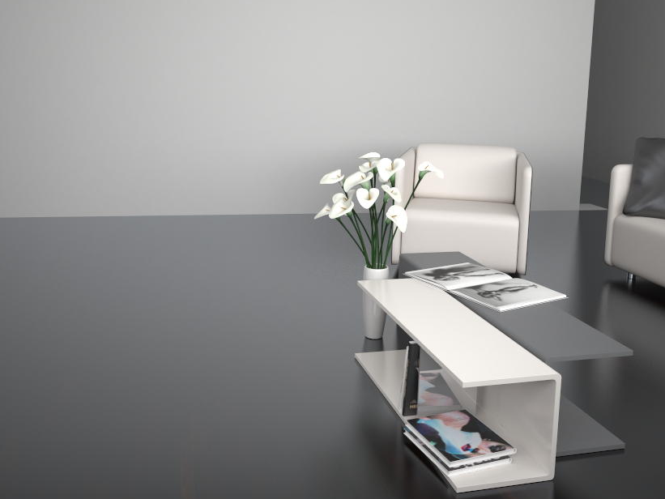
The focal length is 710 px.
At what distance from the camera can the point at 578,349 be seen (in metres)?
2.19

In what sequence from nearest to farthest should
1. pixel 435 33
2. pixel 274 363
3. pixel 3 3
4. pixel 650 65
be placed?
pixel 274 363 < pixel 3 3 < pixel 435 33 < pixel 650 65

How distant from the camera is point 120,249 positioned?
4508 mm

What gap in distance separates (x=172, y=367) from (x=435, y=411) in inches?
40.3

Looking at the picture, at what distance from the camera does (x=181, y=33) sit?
17.4 ft

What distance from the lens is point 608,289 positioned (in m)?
3.95

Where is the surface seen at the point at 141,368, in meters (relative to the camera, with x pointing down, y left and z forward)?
(0.44, 0.72, 2.75)

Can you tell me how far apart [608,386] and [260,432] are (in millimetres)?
1315

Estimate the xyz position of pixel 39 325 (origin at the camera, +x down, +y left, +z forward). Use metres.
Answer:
(0.32, 1.27, 3.17)

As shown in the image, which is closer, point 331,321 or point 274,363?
point 274,363

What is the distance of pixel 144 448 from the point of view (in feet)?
7.20

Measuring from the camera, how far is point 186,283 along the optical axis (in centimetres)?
383

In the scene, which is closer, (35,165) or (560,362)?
(560,362)

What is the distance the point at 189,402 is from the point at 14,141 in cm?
357

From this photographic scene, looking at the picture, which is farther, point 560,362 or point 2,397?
point 560,362

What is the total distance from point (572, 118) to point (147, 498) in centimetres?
528

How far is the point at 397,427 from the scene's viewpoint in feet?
7.75

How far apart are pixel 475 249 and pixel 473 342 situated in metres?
1.82

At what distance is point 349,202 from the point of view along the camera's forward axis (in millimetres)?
2917

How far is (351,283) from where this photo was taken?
12.9ft

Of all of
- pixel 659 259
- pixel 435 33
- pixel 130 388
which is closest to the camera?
pixel 130 388

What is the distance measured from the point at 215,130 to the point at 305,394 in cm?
339

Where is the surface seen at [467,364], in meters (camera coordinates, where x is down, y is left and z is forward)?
(0.32, -0.38, 2.05)
